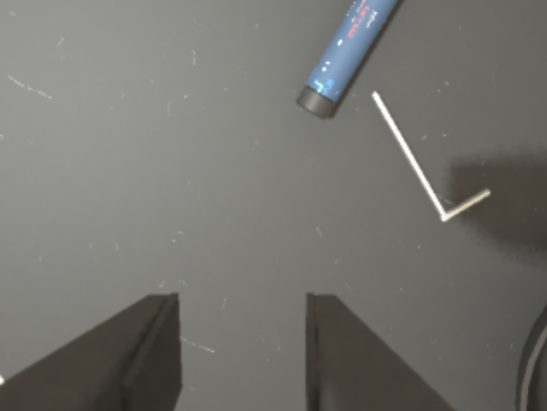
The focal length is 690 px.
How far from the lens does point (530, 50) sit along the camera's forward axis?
334 millimetres

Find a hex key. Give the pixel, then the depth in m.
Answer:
(418, 168), 0.342 m

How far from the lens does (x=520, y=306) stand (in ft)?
1.183

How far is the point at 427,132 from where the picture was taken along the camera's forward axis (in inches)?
13.44

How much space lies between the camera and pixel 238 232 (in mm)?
350

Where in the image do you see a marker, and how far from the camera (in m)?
(361, 26), 0.314 m

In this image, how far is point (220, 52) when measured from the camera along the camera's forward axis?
0.332m

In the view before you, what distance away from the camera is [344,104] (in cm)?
33.8

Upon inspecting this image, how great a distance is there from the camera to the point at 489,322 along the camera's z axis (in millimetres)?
362

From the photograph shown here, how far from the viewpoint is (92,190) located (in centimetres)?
34.5
